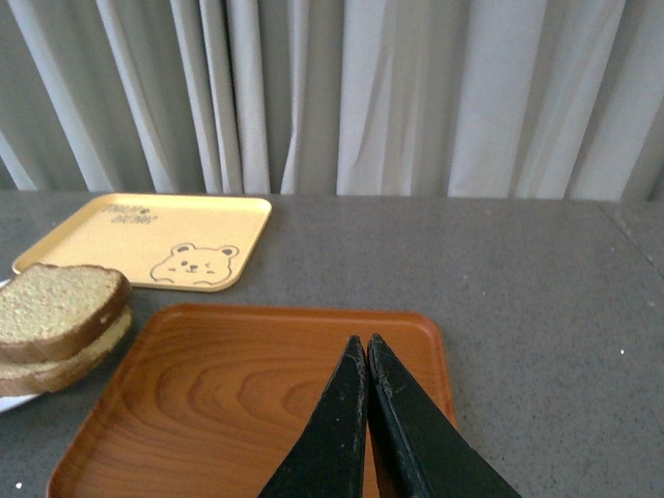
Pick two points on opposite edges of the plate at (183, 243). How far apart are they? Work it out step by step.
Actual size ≈ 30.3 cm
Edges: (44, 238), (254, 245)
Apparent size = sqrt((254 - 44)^2 + (245 - 238)^2) = 210 px
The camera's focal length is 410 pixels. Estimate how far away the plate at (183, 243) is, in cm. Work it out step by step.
Distance from the camera = focal length * actual size / apparent size = 410 * 30.3 / 210 = 59.2 cm
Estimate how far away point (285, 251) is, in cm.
57.0
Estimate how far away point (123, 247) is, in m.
0.581
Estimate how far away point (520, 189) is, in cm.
66.5
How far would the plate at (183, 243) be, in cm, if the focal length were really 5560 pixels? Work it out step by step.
Distance from the camera = focal length * actual size / apparent size = 5560 * 30.3 / 210 = 802.2 cm
